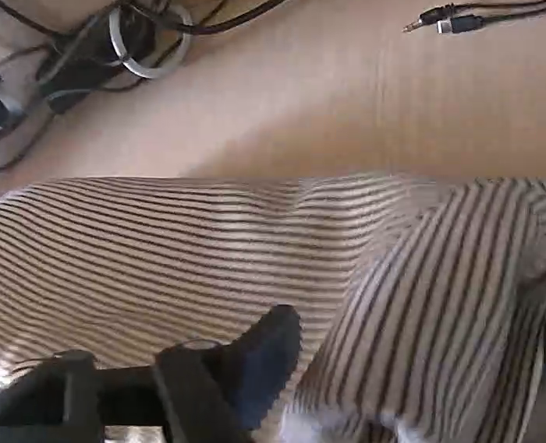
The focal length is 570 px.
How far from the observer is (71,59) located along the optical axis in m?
0.452

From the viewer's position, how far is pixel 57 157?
0.447 metres

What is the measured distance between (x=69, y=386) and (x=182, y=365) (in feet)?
0.061

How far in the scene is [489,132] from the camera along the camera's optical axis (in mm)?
259

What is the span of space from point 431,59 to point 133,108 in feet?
0.736

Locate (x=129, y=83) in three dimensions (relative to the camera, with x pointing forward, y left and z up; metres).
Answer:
(0.450, 0.116, 0.105)

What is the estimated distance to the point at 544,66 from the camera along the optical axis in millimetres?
264

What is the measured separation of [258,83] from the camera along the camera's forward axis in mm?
365

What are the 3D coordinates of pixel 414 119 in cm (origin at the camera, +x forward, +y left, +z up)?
(28.6, -7.0, 5.1)

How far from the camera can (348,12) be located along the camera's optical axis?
14.30 inches

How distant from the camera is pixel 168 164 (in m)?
0.365

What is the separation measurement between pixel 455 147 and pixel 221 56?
20.3 cm

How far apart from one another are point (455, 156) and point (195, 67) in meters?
0.224

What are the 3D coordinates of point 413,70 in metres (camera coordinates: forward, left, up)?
(0.306, -0.074, 0.082)

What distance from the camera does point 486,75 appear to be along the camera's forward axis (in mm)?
279

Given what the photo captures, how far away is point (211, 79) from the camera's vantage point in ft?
1.292
